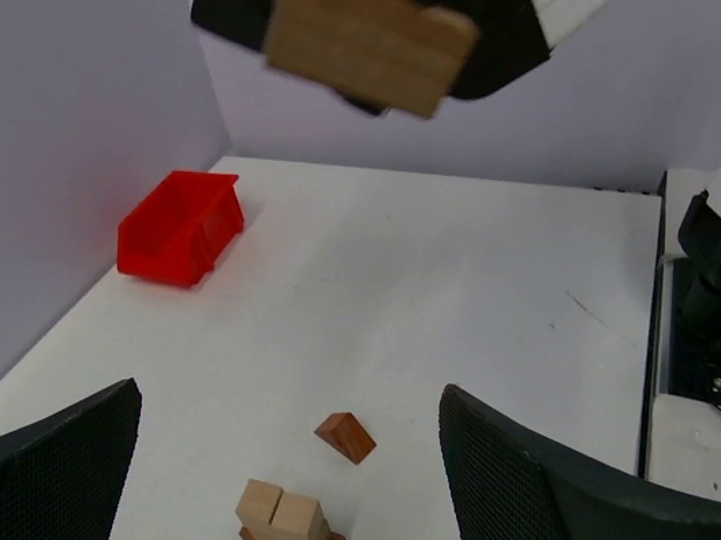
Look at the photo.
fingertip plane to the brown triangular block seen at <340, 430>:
16.8cm
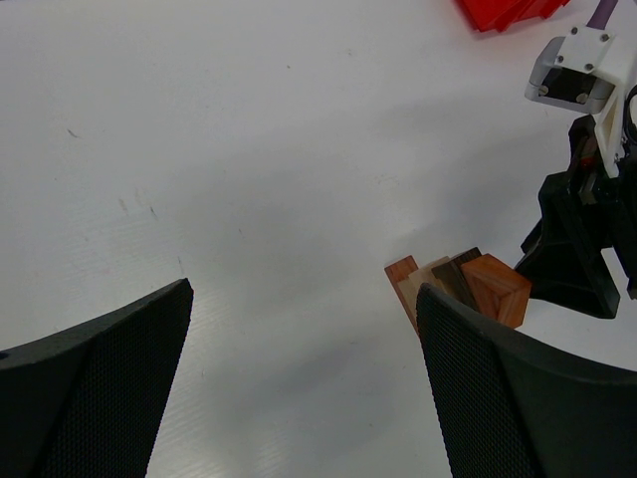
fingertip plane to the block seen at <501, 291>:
6.6cm
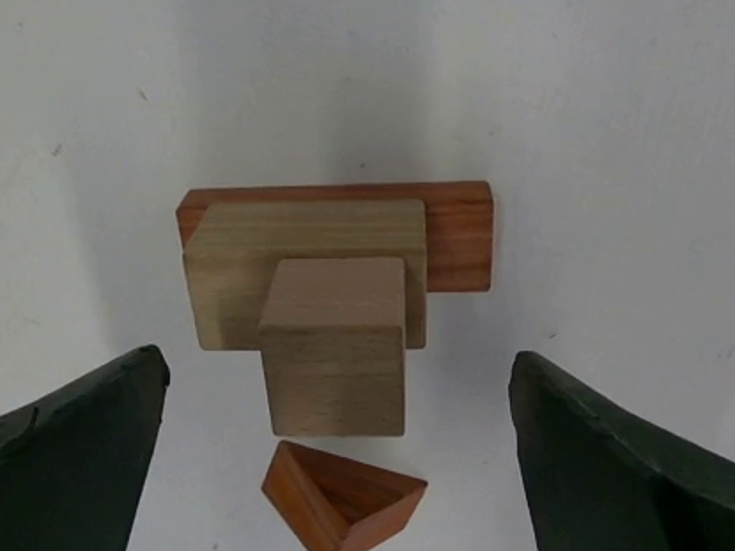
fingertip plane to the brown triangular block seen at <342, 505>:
1.3cm
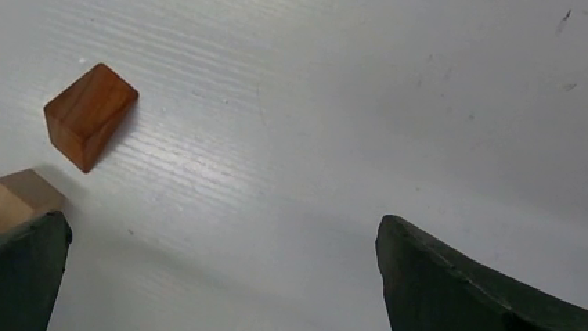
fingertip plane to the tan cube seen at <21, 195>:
9.4cm
